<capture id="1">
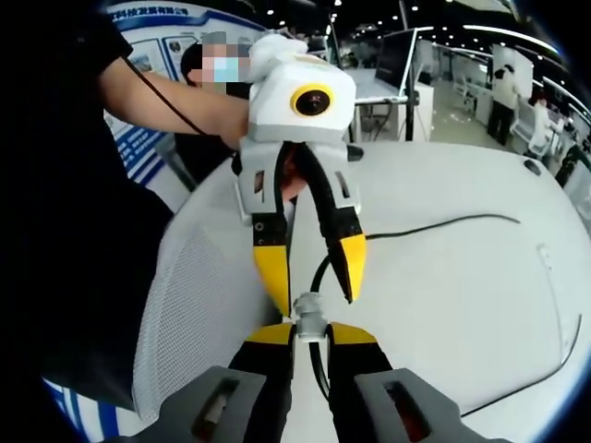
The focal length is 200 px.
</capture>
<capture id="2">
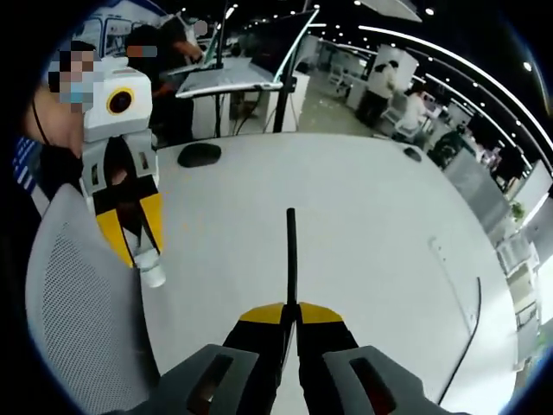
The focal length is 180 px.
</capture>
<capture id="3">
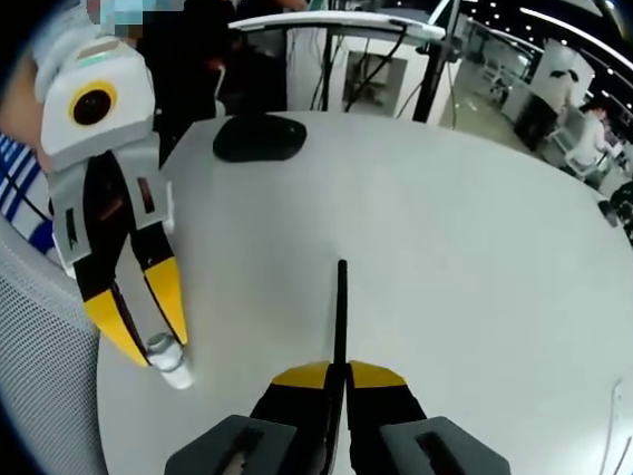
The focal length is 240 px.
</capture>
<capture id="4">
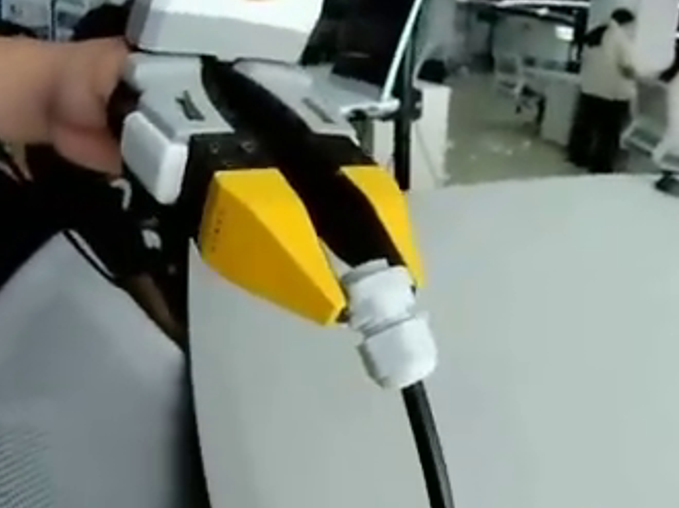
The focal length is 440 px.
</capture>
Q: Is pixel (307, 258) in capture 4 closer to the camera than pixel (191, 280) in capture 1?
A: yes
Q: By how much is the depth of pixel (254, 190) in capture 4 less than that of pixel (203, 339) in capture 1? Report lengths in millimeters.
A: 87 mm
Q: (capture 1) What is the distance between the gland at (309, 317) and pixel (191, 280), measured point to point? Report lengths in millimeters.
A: roughly 194 mm
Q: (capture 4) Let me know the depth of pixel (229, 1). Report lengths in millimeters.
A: roughly 148 mm
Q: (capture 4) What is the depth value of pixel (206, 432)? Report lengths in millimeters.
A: roughly 308 mm
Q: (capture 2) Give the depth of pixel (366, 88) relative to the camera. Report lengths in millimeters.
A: roughly 2563 mm
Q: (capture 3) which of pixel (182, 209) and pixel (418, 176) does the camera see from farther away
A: pixel (418, 176)
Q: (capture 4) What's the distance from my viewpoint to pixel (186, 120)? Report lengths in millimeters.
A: roughly 129 mm
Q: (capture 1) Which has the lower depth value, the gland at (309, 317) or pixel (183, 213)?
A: the gland at (309, 317)
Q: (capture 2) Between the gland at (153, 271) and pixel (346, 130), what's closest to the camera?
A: the gland at (153, 271)
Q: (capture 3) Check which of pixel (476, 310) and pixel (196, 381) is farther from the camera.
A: pixel (476, 310)
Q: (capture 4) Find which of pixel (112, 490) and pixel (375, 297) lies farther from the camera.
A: pixel (112, 490)
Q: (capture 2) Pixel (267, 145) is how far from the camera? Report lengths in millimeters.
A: roughly 443 mm
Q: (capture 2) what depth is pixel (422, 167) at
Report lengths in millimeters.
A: roughly 623 mm
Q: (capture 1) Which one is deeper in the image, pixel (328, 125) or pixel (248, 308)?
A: pixel (248, 308)
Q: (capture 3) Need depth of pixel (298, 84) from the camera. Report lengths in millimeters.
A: roughly 1204 mm
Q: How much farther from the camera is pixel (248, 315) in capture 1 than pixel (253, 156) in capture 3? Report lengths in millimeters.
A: 55 mm
